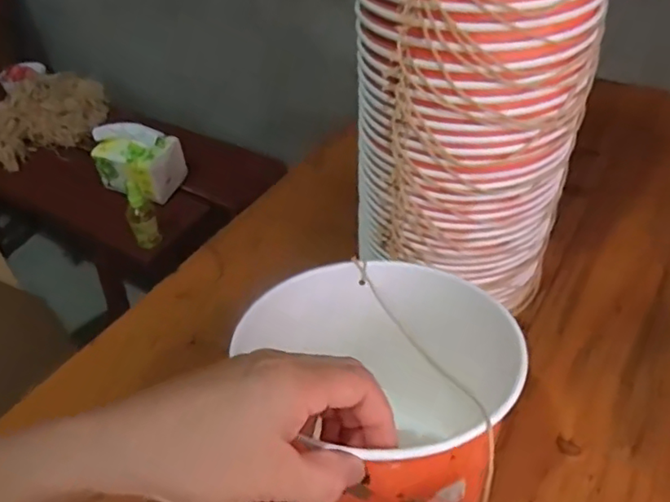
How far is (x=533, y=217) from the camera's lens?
46.7 centimetres

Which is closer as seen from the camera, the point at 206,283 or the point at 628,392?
the point at 628,392

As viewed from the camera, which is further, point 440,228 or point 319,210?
point 319,210

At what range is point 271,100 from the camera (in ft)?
3.735

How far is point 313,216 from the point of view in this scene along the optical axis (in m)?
0.628

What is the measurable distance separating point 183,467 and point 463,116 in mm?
278

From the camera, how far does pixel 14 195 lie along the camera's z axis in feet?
3.826

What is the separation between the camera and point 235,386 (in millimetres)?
235

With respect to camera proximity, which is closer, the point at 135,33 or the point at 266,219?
the point at 266,219

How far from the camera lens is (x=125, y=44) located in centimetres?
119.9

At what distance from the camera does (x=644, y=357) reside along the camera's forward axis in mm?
490

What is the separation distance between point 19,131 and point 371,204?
0.892 meters

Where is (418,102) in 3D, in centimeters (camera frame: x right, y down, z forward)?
(5.4, -9.8, 38.8)

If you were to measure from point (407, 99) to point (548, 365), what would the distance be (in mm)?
250

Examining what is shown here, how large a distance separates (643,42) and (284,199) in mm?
482

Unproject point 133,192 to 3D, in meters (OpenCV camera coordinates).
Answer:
(-0.304, -0.088, 0.846)

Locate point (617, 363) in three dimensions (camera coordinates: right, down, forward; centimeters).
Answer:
(22.7, 9.2, 48.6)

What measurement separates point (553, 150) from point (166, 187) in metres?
0.709

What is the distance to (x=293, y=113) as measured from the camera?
3.871 ft

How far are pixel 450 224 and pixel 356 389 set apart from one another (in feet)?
0.712

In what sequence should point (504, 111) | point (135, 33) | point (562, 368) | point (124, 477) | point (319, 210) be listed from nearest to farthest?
point (124, 477), point (504, 111), point (562, 368), point (319, 210), point (135, 33)

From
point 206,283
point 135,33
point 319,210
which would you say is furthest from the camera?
point 135,33

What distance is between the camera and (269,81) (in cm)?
112.7
